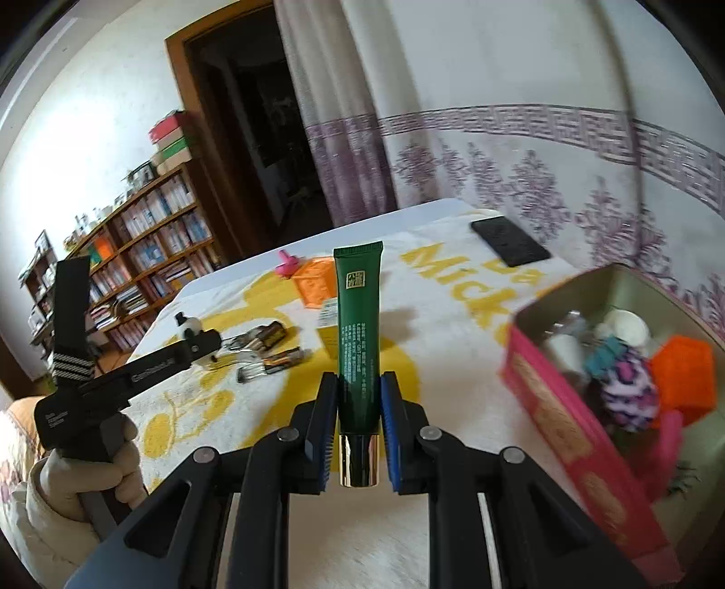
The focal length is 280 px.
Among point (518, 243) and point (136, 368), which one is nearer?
point (136, 368)

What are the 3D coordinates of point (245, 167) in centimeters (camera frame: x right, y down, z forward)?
(-101.1, -129.6, 216.2)

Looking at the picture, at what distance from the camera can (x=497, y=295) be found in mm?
294

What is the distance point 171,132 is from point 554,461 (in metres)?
1.921

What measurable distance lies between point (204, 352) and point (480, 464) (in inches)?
8.36

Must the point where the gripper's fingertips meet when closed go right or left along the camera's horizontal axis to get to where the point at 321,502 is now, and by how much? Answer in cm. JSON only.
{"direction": "left", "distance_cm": 2.7}

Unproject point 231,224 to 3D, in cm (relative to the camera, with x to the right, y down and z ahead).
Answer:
(-84.1, -57.3, 167.6)

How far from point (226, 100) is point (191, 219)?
143.4cm

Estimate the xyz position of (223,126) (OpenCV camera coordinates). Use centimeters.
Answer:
(-96.9, -133.2, 153.4)

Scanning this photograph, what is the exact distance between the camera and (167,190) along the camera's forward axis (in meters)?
1.313

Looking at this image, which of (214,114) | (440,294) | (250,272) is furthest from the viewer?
(214,114)

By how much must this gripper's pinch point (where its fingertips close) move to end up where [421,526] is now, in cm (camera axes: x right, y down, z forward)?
(4.0, 10.1, 0.3)

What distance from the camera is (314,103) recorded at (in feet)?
2.124

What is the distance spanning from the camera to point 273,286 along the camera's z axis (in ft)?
1.573

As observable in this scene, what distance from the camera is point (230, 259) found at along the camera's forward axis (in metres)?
1.649

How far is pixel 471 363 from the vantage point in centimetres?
23.2

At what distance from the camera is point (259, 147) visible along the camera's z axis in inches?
110.82

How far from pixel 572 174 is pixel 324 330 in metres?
0.344

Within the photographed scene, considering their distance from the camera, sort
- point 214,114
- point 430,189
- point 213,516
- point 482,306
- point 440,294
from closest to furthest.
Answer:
point 213,516 → point 482,306 → point 440,294 → point 430,189 → point 214,114

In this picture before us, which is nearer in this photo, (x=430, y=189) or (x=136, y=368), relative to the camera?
(x=136, y=368)

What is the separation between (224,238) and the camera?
159.9 cm

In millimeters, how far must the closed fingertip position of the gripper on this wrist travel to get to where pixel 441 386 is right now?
120

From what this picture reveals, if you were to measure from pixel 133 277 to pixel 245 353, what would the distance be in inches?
77.22

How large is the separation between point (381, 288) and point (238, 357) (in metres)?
0.209

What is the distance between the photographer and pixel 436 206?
60.9 centimetres

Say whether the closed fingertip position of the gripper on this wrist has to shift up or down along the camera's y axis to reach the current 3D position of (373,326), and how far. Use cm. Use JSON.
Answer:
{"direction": "up", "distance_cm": 2.9}

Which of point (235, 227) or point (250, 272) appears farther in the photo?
point (235, 227)
